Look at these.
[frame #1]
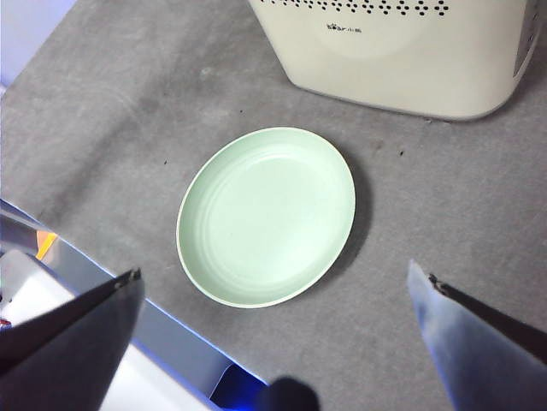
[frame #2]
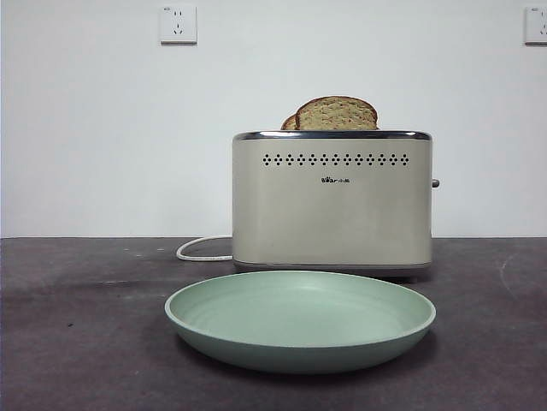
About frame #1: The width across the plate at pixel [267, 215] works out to 19.8 centimeters.
